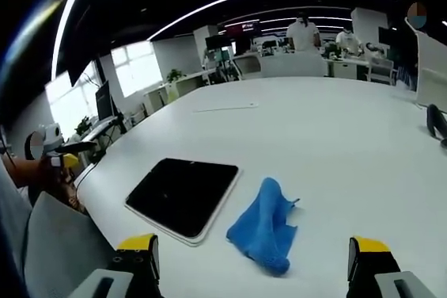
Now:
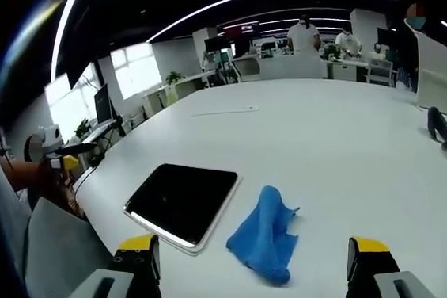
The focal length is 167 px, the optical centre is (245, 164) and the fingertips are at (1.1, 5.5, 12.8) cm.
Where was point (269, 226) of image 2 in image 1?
[269, 216]
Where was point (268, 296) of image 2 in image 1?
[268, 287]
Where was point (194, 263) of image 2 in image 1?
[194, 254]
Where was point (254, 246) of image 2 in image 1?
[254, 235]
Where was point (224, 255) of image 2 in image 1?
[224, 246]
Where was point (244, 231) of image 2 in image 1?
[244, 222]
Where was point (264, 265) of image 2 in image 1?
[264, 254]
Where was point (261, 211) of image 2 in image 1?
[261, 201]
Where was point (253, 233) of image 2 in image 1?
[253, 223]
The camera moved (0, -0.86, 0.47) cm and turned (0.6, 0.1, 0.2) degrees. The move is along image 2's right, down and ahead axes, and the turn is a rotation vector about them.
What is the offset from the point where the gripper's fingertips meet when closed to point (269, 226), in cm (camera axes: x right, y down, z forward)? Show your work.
Same point in image 1: (269, 216)
Lens distortion: small
With the camera's turn undone = (269, 216) rotated by (-0.6, -0.1, -0.2) degrees = (269, 218)
Parallax in y = 218 - 226 = -8 px, too small to triangulate
Depth by eye ≈ 17.9 cm
Right of the camera ≈ 2.7 cm
Down from the camera ≈ 7.1 cm
Offset = (right, down, depth) - fingertips = (2.7, 7.1, 17.9) - (1.1, 5.5, 12.8) = (1.6, 1.6, 5.1) cm
If I closed now, would that point be between the fingertips? no
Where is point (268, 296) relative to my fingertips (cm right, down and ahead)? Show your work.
Same point in image 1: (268, 287)
Lens distortion: too large to triangulate
Depth by eye ≈ 13.7 cm
Right of the camera ≈ 2.4 cm
Down from the camera ≈ 14.2 cm
Offset = (right, down, depth) - fingertips = (2.4, 14.2, 13.7) - (1.1, 5.5, 12.8) = (1.3, 8.7, 0.9) cm
If I closed now, would that point be between the fingertips? no
